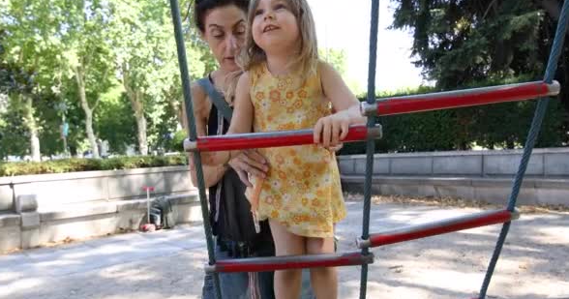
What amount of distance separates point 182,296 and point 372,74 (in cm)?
306

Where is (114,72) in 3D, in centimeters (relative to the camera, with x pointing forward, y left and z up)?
(2329, 824, 376)

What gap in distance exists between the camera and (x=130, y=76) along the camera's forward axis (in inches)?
890

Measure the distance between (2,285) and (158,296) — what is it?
1767mm

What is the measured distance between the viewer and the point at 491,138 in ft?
28.0

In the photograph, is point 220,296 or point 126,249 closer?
point 220,296

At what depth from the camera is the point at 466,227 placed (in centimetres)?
124

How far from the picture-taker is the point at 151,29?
19883mm

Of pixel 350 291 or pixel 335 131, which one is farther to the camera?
pixel 350 291

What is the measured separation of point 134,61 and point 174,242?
1643 centimetres

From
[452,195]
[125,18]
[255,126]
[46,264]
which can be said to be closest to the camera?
[255,126]

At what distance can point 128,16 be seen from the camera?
19150mm

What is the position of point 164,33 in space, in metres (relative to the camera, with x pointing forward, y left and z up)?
(20.27, 5.05, 4.91)

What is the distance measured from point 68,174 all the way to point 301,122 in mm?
7312

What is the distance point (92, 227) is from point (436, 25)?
6.92m

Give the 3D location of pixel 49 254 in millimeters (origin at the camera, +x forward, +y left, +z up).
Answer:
(5910, 2885, -1297)

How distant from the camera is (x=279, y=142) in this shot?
106 cm

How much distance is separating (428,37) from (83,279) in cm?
783

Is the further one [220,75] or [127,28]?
[127,28]

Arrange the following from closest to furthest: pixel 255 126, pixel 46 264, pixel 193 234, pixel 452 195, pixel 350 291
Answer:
pixel 255 126
pixel 350 291
pixel 46 264
pixel 193 234
pixel 452 195

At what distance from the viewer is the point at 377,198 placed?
29.0 feet

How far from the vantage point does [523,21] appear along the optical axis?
7.82 m

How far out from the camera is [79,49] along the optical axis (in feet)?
64.2
